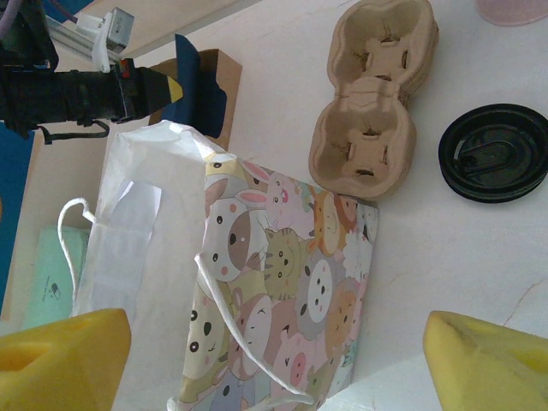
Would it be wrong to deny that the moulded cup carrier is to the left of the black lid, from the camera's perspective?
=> yes
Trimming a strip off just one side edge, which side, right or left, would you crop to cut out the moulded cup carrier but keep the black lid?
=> left
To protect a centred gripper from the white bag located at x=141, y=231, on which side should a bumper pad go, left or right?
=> left
